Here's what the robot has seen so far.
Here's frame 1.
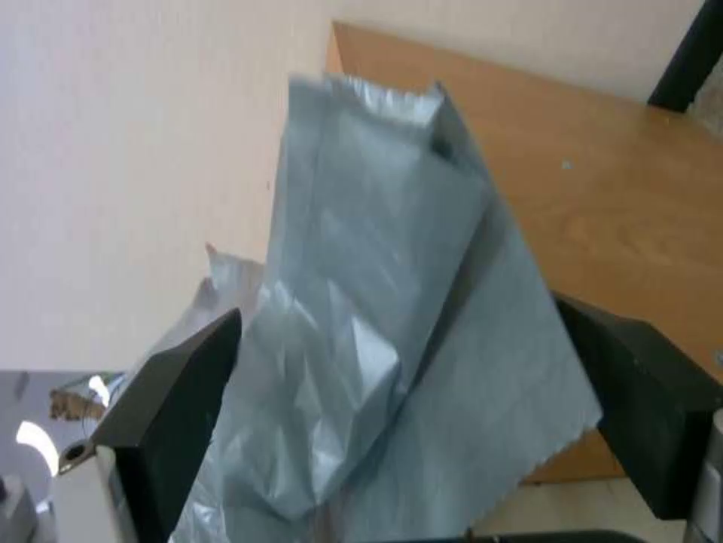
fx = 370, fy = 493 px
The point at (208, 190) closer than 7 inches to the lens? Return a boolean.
False
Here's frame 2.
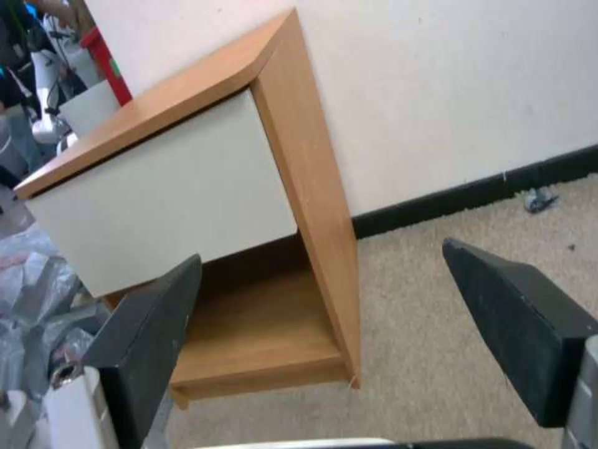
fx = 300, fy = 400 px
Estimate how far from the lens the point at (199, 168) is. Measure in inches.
14.8
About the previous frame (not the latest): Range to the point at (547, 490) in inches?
4.8
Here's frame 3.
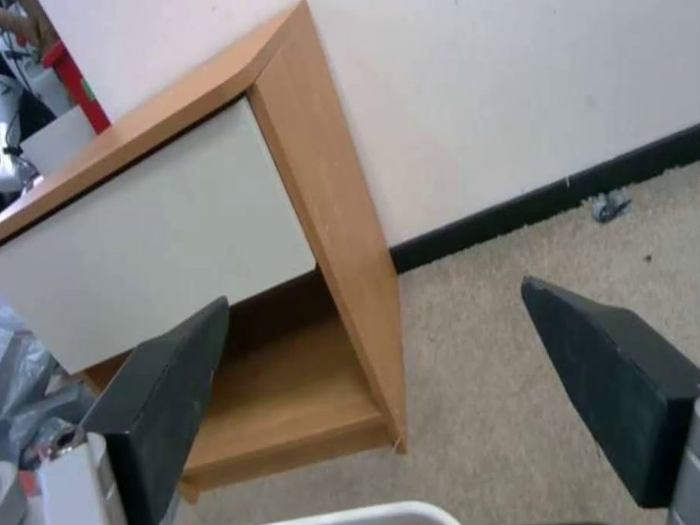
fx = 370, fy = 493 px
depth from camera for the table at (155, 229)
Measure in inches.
15.4
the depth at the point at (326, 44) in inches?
24.8
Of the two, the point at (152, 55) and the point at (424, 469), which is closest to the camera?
point at (424, 469)
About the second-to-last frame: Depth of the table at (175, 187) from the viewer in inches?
15.5
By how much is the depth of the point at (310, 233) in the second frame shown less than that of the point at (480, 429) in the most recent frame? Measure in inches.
5.0
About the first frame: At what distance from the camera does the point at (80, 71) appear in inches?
13.2
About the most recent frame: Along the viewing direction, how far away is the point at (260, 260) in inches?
16.2
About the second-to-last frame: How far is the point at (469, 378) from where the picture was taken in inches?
19.8
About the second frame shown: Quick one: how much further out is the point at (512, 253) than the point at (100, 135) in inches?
7.3
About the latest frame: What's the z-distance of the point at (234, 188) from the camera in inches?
14.6
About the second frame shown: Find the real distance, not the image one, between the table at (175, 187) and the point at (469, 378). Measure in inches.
20.2
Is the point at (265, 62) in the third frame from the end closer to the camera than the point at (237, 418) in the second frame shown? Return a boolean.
True
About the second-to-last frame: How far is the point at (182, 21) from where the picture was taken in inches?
24.8
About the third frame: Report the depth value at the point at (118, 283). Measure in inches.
16.7
